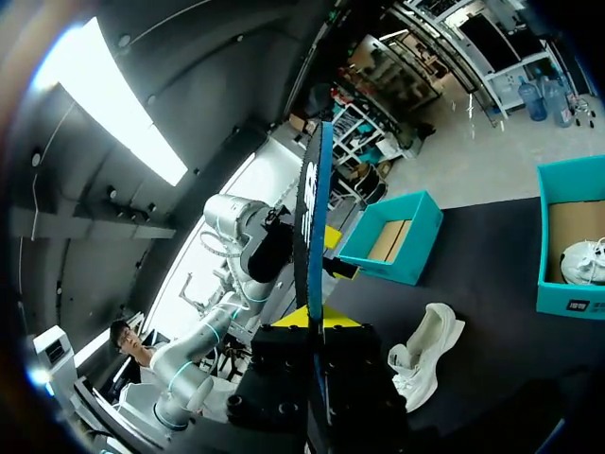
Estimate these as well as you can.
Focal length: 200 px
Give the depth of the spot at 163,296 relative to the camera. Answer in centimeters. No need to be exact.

Approx. 389 centimeters.

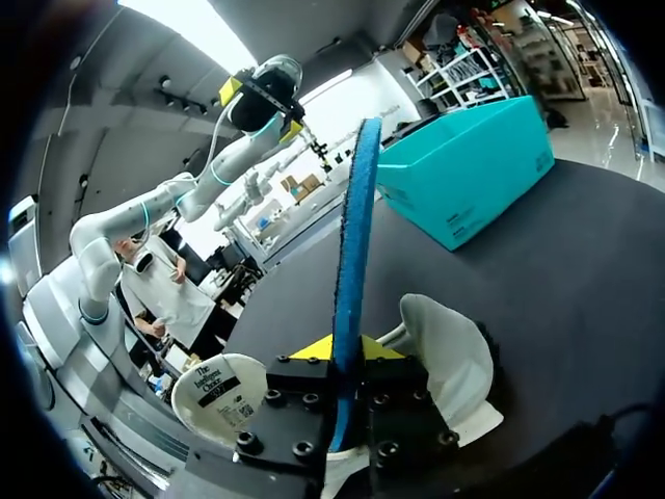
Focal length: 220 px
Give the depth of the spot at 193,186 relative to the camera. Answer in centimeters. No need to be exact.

Approx. 54 centimeters.

